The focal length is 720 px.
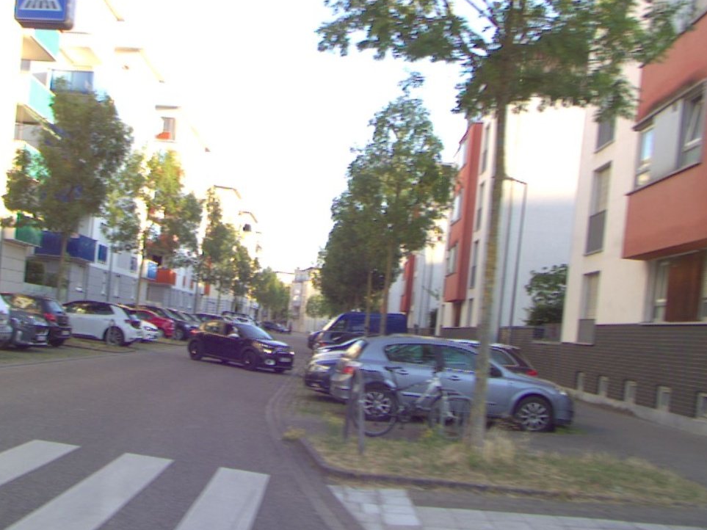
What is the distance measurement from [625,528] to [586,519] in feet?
1.01

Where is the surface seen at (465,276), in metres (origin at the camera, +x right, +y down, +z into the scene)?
(5.50, 0.61, 38.22)

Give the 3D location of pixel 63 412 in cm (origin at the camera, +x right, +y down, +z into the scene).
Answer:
(-391, 190, 919)

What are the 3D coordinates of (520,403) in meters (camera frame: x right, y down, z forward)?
(2.77, 2.28, 12.71)

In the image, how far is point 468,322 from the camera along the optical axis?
3764cm

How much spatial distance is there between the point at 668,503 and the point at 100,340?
69.6 feet

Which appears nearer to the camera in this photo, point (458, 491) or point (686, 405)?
point (458, 491)

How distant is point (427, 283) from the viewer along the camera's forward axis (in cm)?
6013

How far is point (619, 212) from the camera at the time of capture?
63.9ft

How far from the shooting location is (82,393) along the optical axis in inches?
457

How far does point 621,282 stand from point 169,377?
1110cm

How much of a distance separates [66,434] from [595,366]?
1538 cm

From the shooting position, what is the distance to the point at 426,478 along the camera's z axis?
7323 millimetres

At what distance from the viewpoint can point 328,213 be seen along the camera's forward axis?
34256 millimetres

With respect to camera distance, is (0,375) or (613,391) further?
(613,391)

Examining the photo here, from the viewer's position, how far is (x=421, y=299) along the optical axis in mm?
60023

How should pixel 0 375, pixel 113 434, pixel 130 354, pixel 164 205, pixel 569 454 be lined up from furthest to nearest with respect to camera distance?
1. pixel 164 205
2. pixel 130 354
3. pixel 0 375
4. pixel 569 454
5. pixel 113 434

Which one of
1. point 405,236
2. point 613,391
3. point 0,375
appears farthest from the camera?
point 405,236

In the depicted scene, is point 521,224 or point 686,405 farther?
point 521,224

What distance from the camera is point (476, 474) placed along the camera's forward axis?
25.0 feet

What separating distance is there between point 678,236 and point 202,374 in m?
11.6

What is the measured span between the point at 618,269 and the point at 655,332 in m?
2.74

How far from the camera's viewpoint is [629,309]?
59.2 feet
